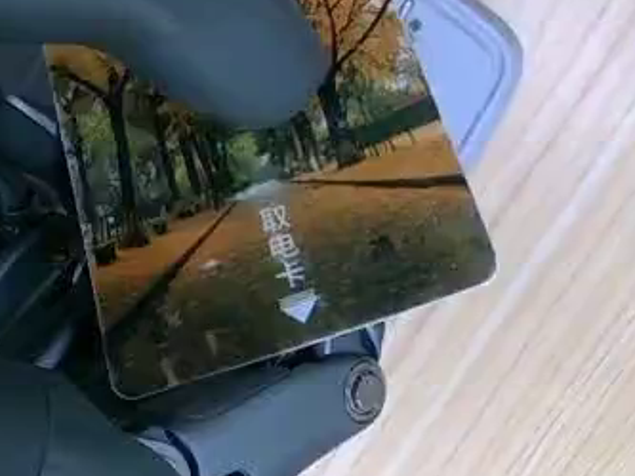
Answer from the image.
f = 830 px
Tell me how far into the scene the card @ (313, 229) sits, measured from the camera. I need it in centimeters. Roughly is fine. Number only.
12
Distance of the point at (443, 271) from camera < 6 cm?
No.
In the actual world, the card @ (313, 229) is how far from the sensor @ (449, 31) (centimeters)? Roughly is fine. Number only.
8
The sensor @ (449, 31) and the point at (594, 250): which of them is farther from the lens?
point at (594, 250)
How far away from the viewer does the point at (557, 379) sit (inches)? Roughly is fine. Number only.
9
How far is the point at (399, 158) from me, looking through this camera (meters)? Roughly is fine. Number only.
0.12
